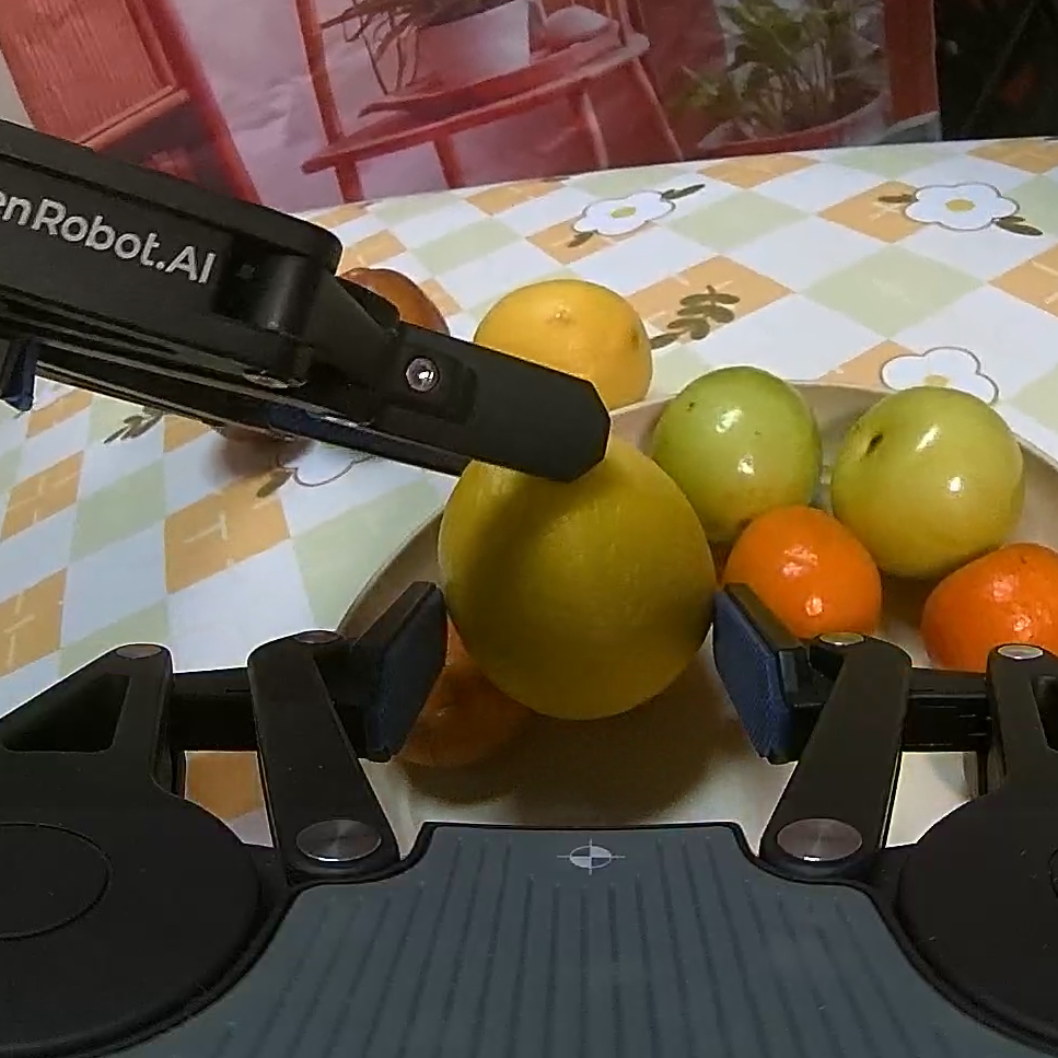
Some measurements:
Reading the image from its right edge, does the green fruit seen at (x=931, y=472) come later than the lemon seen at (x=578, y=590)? no
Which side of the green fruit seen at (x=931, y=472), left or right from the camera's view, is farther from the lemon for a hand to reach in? right
